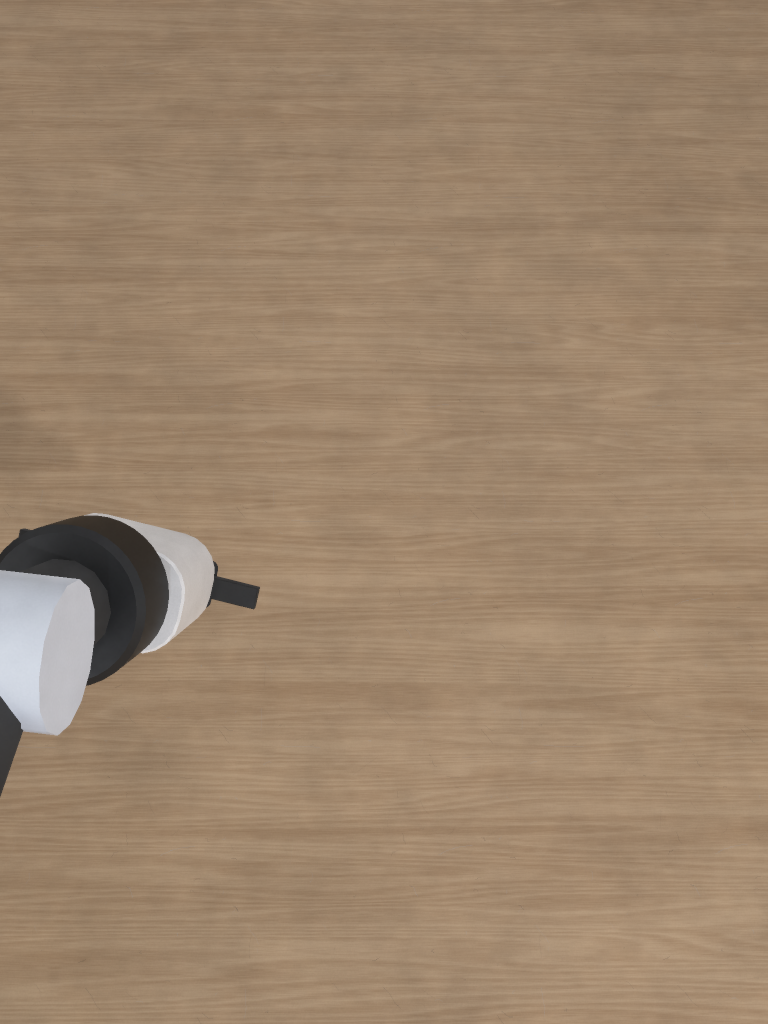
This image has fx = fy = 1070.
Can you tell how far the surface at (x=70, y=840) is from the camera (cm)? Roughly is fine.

66 centimeters

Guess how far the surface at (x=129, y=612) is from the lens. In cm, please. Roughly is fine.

43 centimeters

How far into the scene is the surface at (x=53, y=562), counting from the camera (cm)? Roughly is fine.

43 centimeters

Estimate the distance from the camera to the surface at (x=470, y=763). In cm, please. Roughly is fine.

69 centimeters

